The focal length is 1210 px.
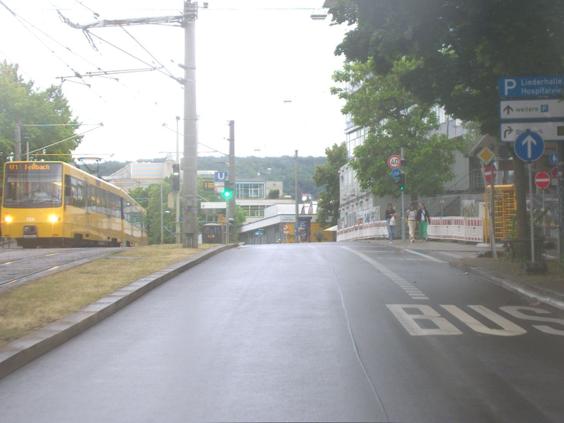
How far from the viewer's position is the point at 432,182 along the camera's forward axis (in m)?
67.5

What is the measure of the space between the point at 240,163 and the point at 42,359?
5452cm

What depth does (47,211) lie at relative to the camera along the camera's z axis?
4729cm

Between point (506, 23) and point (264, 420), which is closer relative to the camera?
point (264, 420)

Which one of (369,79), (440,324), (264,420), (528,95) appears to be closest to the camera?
(264,420)

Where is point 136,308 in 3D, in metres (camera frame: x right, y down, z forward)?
(-1.89, 1.26, 15.77)

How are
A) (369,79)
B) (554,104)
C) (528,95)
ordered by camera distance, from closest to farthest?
1. (554,104)
2. (528,95)
3. (369,79)

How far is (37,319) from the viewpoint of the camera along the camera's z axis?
42.1 ft

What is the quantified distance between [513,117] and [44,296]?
563 inches

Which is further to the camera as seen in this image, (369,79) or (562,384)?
(369,79)

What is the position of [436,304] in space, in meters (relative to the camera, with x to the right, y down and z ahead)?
(2.12, 1.27, 16.53)

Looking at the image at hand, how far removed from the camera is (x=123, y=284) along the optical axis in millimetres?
17982

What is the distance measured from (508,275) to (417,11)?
6241 mm

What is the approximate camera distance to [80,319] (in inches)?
516

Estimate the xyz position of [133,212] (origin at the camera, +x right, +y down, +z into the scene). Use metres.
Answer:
(-8.19, 0.08, 66.84)

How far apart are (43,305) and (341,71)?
56293 mm

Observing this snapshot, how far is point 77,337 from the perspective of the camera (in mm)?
12438

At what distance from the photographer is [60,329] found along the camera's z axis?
12.2 m

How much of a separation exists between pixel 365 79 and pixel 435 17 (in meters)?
49.5

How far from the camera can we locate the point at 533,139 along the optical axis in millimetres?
23323

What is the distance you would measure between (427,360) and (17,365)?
11.8 feet

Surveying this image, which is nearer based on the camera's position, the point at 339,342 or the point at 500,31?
the point at 339,342

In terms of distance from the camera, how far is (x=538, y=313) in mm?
15369
